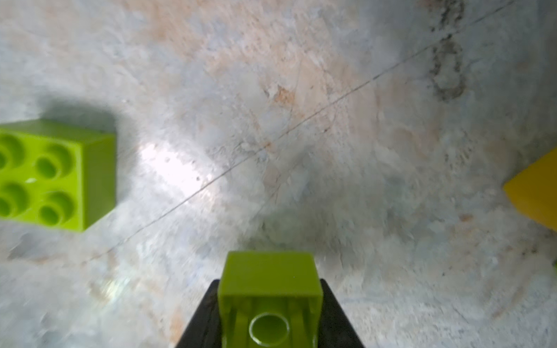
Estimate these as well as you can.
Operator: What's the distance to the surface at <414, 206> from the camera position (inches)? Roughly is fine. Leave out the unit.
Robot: 4
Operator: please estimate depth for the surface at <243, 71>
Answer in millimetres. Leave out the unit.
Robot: 84
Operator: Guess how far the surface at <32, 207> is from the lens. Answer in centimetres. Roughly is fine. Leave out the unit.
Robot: 8
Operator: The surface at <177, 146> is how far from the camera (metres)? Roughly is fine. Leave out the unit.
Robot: 0.09
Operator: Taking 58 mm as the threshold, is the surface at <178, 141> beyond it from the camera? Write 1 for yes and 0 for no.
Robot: 1
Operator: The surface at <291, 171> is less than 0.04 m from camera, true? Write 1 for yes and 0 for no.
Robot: 0
